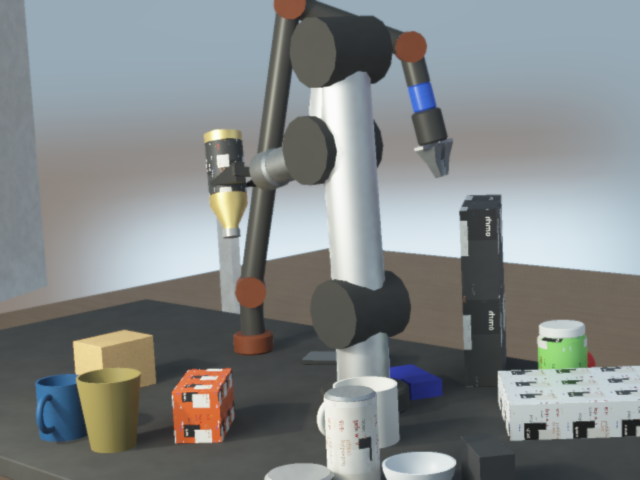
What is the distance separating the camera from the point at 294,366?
2.33m

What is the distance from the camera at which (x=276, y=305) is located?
6616 millimetres

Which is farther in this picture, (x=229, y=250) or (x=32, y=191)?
(x=32, y=191)

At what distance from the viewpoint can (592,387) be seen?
1.89 metres

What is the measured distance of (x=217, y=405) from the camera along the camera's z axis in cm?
188.9

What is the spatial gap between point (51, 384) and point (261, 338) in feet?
1.71

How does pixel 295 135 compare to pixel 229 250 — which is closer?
pixel 295 135

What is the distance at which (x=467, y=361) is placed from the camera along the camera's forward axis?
212.4 centimetres

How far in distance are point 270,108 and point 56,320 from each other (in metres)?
0.78

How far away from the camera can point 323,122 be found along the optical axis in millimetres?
1956

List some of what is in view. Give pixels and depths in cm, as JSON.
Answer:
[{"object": "box", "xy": [482, 289], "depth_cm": 210.3}]

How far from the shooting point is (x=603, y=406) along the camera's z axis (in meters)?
1.82

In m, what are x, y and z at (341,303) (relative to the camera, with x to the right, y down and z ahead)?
(0.032, 0.093, 1.957)

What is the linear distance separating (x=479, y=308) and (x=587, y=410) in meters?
0.33

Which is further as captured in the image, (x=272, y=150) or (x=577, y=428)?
(x=272, y=150)

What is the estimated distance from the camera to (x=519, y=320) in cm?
597.7

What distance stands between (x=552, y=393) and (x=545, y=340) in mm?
168

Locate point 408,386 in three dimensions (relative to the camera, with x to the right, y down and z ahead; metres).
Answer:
(0.135, 0.223, 2.029)
